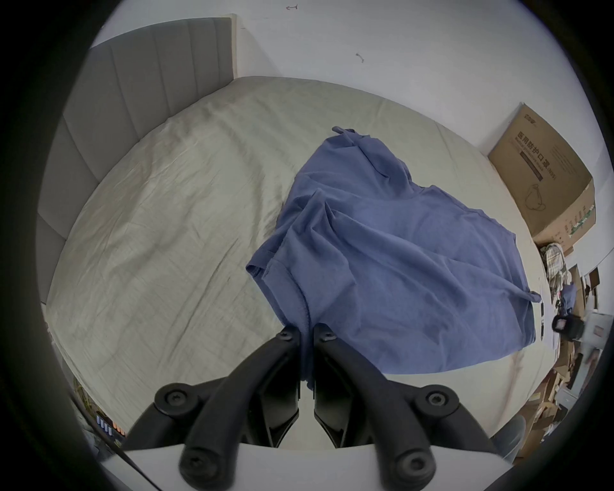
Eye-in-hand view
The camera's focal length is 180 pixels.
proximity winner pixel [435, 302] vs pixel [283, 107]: pixel [435, 302]
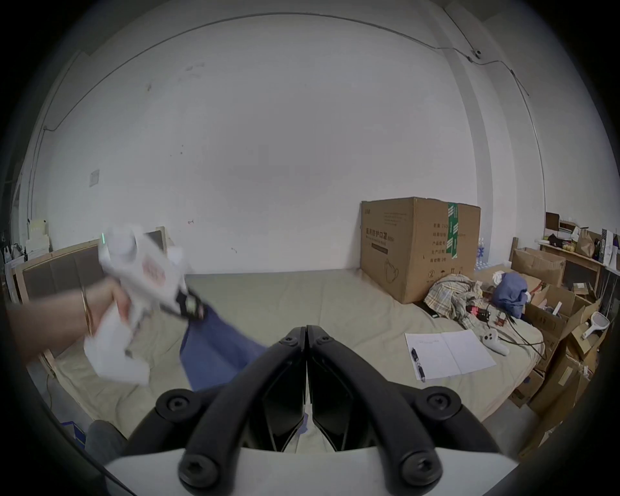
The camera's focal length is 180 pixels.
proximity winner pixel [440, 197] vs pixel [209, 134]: pixel [209, 134]
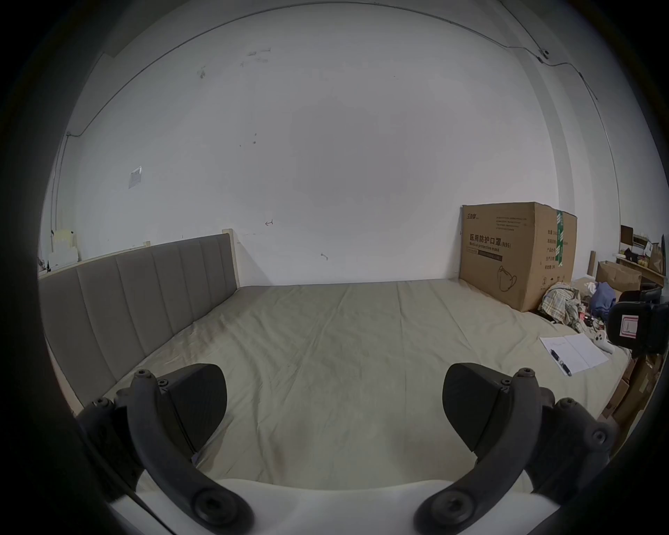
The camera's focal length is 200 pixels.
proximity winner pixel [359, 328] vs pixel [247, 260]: pixel [359, 328]
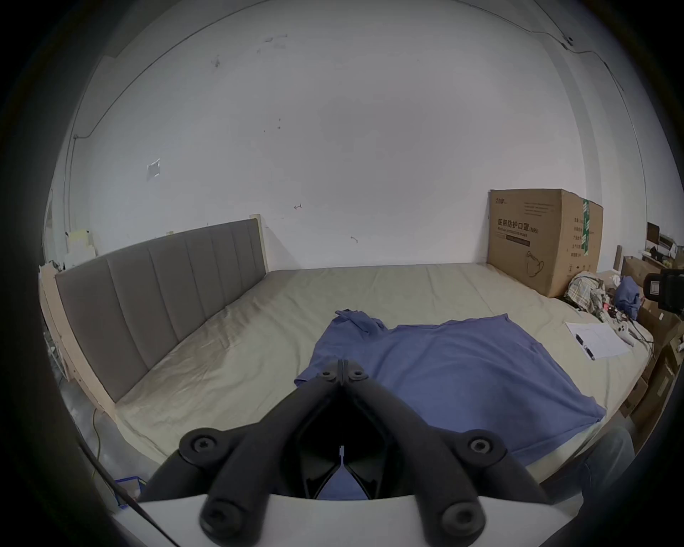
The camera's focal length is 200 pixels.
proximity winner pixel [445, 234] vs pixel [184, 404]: pixel [184, 404]
